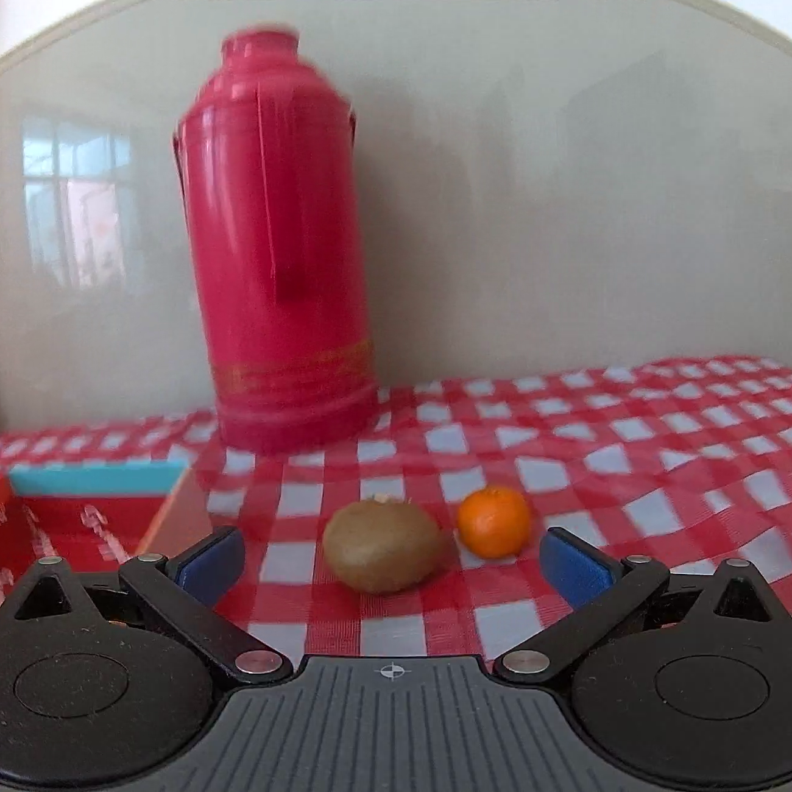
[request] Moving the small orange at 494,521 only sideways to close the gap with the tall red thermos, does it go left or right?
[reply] left
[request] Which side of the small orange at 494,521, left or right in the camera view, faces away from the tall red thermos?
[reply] right
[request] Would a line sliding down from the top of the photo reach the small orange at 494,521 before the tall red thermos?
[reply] no
